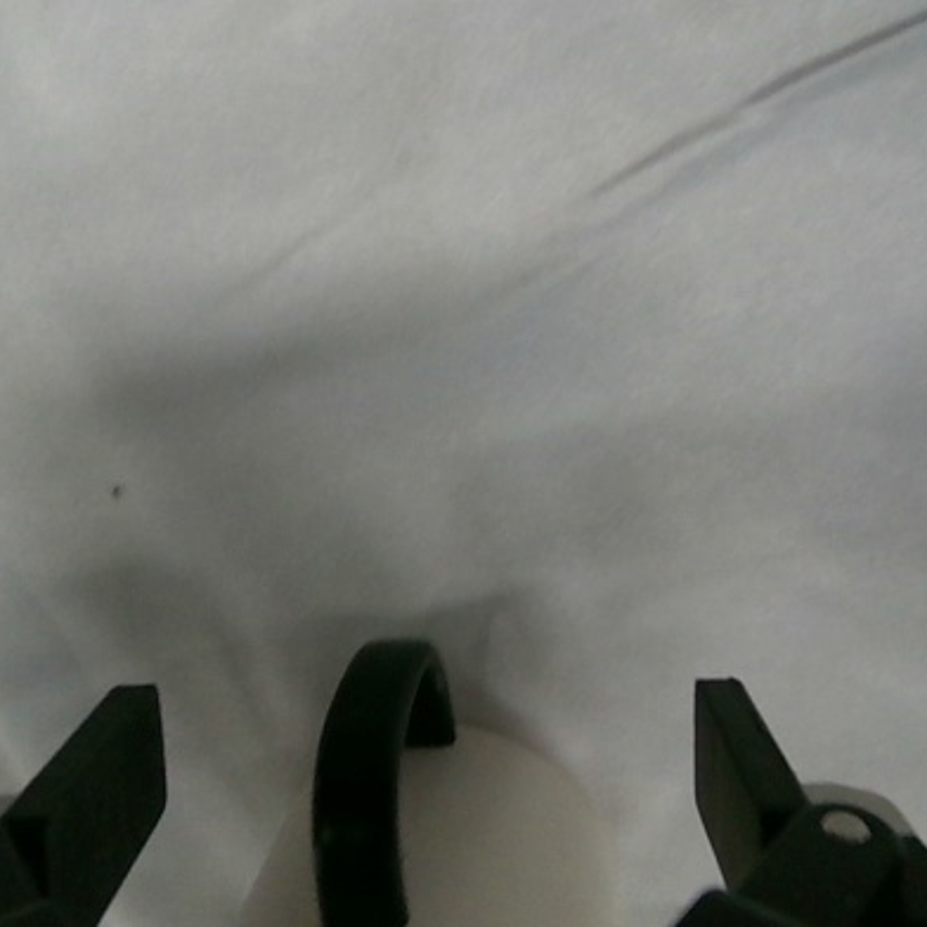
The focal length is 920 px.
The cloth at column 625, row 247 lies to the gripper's right.
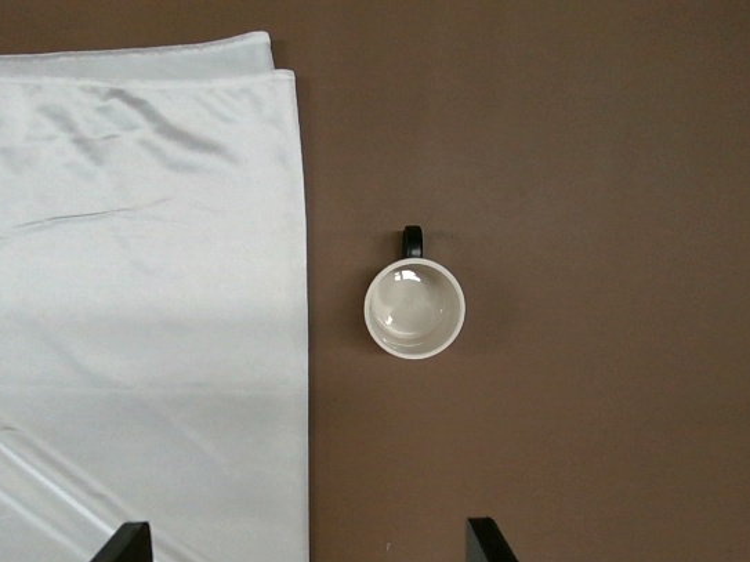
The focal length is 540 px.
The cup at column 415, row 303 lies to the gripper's right.
